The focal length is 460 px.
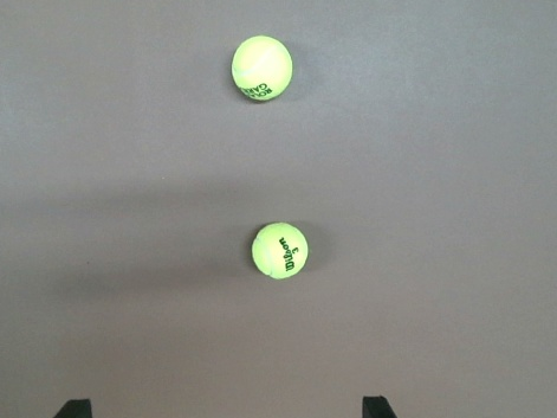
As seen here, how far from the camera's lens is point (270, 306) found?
0.614m

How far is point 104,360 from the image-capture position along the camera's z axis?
0.621 m

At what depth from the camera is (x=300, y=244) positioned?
0.547 meters

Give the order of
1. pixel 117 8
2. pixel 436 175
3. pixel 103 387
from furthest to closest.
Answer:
pixel 103 387
pixel 436 175
pixel 117 8

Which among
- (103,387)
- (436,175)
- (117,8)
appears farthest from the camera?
(103,387)

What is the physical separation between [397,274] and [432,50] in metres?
0.280

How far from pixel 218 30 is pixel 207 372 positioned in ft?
1.474

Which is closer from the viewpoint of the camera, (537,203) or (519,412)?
(537,203)

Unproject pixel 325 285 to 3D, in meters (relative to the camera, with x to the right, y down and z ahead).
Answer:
(0.063, 0.103, 0.612)

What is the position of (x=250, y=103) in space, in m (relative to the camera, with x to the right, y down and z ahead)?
(-0.035, -0.128, 0.566)

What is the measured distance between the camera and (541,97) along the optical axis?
0.576 m

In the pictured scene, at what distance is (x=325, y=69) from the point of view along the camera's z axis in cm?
56.2

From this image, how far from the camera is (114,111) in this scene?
562 millimetres

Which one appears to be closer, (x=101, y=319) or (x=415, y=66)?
(x=415, y=66)

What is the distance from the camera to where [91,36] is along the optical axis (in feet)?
1.788

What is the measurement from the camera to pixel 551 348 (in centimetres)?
63.9

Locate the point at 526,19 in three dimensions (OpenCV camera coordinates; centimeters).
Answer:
(29.0, -22.0, 55.9)

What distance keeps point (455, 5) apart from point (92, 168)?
18.83 inches

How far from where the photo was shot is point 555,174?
0.594 m

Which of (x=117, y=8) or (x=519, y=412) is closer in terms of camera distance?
(x=117, y=8)

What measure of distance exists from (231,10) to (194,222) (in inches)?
10.16

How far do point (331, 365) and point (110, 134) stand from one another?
42.7 centimetres

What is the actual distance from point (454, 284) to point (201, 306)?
0.342 metres
